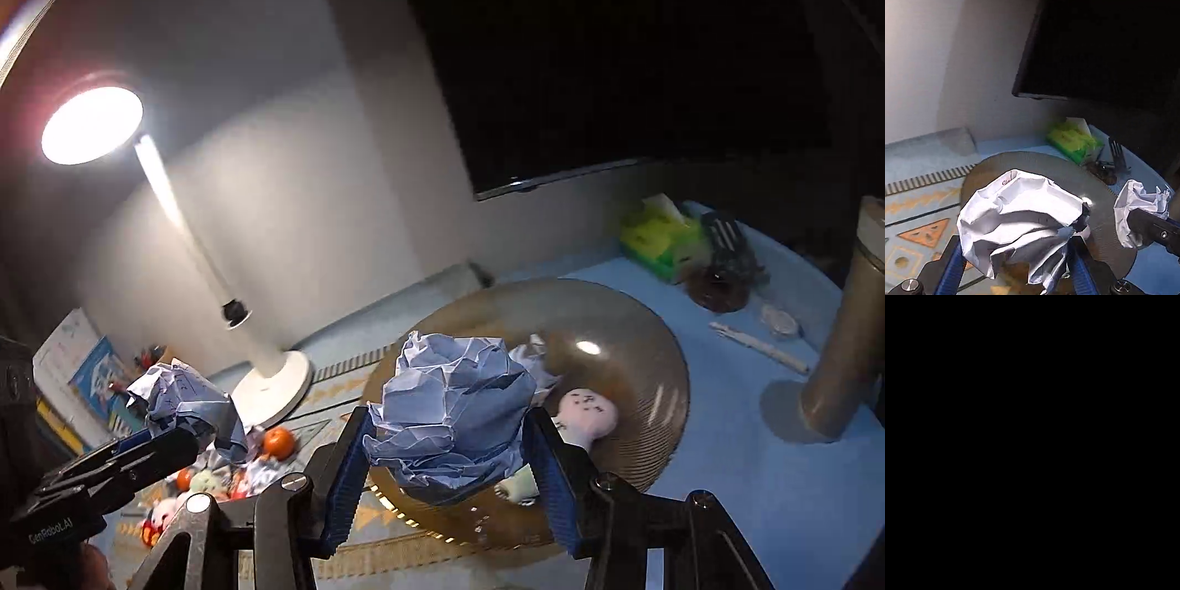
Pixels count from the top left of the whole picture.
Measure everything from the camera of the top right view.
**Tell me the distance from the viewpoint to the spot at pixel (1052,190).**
Maybe 10.8 cm.

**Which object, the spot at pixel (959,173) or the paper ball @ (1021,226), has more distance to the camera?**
The spot at pixel (959,173) is the more distant one.

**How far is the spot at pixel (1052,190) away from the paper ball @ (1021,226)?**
I'd say 2.3 cm.

